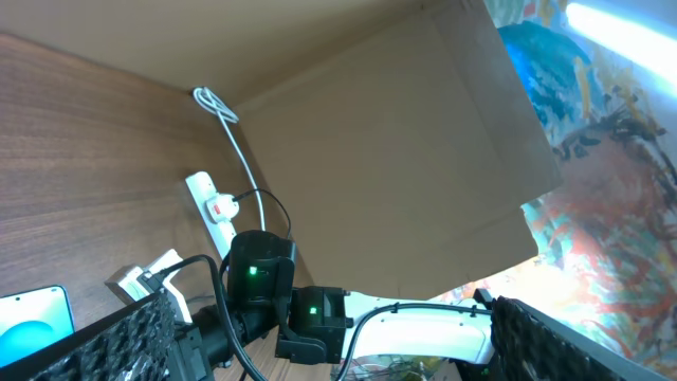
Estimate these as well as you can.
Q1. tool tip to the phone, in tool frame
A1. Left: 0.277 m / down: 0.167 m / forward: 0.157 m

